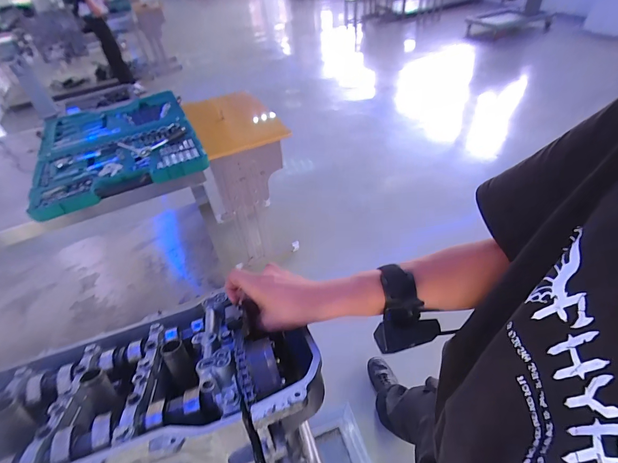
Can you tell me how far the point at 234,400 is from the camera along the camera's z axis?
0.308 metres

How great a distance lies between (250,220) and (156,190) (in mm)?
638

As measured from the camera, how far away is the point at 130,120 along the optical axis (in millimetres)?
1377

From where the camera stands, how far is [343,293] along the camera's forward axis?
0.368m

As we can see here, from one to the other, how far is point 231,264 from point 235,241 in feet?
0.382

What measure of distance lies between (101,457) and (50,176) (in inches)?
42.60

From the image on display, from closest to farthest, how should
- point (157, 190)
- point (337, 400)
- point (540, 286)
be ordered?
point (540, 286)
point (157, 190)
point (337, 400)

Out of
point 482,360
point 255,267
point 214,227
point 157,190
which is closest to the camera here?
point 482,360

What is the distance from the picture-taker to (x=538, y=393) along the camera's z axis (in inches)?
8.97

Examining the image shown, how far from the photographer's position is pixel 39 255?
5.555 feet

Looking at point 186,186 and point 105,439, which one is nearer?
point 105,439

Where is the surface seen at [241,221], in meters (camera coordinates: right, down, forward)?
(-0.337, -0.052, 1.618)

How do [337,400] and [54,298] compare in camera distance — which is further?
[54,298]

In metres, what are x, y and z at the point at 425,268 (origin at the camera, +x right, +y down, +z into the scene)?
(0.131, 0.042, 0.367)

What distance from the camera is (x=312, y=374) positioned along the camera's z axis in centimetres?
31.8

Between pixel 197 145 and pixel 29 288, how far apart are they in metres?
1.240

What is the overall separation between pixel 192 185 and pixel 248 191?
14.68 inches

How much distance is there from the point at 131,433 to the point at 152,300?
1.403m

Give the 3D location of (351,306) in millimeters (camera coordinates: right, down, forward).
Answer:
(48, 85, 368)

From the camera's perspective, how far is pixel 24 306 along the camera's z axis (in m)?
1.574

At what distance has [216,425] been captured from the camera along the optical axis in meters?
0.284

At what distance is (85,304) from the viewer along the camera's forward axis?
1.549 metres

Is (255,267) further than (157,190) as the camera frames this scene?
Yes
